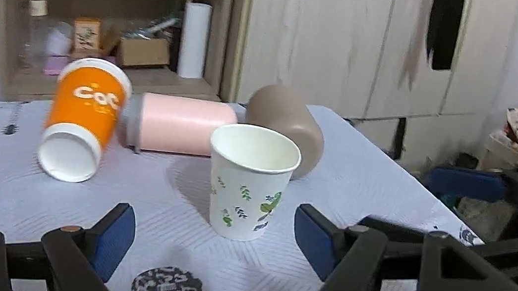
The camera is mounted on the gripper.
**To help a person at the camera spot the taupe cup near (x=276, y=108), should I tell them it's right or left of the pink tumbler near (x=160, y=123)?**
right

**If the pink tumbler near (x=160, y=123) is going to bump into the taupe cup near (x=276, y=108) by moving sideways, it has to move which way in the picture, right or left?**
right

